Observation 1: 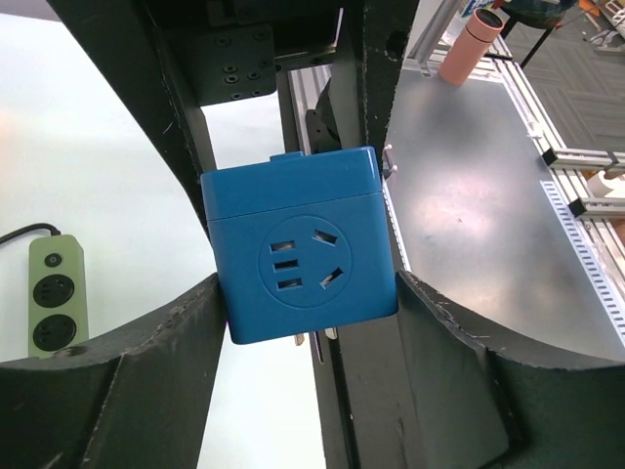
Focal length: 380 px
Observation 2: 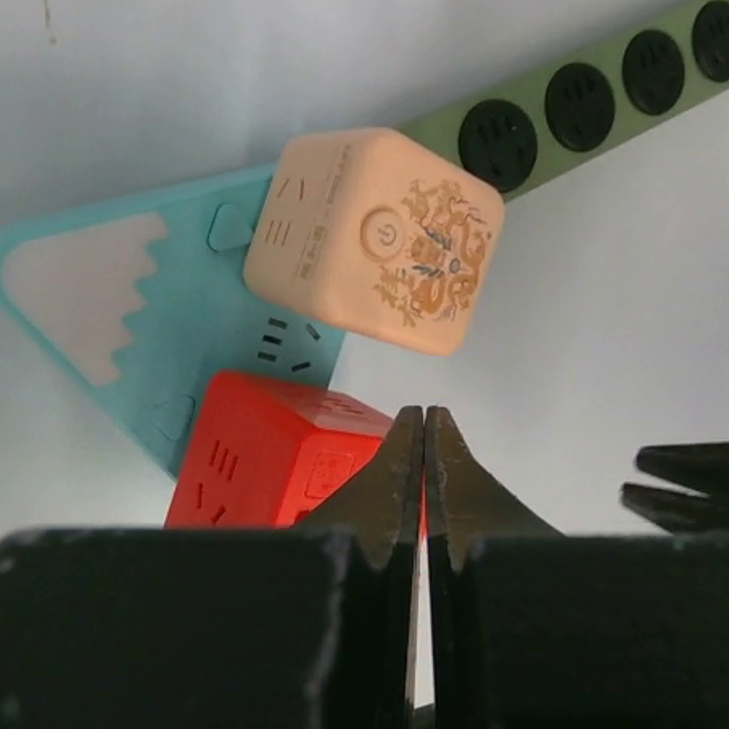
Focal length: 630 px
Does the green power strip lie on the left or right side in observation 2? right
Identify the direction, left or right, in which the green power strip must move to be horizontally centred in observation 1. right
